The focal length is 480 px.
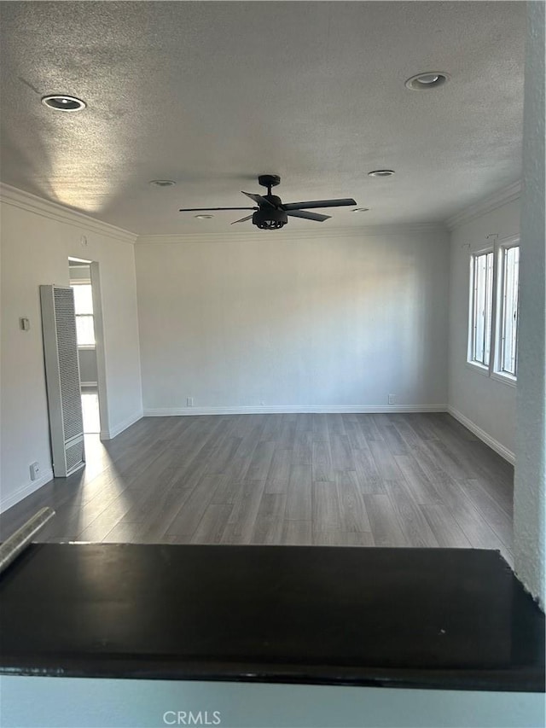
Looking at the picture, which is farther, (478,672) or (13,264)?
(13,264)

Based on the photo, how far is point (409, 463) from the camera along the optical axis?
483 centimetres

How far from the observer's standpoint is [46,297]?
4.50 meters

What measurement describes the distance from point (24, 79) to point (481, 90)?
2056 millimetres

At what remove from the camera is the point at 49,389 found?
4.61m

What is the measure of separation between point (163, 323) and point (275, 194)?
3.28 meters

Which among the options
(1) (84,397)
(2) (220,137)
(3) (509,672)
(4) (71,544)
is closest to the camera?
(3) (509,672)

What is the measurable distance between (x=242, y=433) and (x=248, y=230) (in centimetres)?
280

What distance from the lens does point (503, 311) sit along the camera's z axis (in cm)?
500

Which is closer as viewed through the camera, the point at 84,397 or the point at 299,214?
the point at 299,214

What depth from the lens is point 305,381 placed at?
23.1 feet

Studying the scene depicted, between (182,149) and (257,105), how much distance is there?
33.1 inches

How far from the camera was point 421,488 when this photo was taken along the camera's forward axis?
4160 mm

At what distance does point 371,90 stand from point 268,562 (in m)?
2.17

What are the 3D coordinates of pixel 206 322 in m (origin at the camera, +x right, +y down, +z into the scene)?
(-0.97, -0.62, 7.07)

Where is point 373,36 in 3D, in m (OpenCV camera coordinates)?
(0.37, -1.22, 1.79)

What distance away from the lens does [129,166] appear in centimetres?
342

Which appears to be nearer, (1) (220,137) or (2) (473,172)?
(1) (220,137)

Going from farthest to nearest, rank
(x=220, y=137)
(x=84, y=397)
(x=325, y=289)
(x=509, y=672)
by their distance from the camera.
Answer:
1. (x=84, y=397)
2. (x=325, y=289)
3. (x=220, y=137)
4. (x=509, y=672)

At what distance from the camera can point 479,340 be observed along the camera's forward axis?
19.2 ft

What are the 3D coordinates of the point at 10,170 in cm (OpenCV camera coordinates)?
(-186, -137, 340)

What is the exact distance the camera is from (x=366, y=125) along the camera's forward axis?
273 centimetres

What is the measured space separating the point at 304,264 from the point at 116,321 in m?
2.71
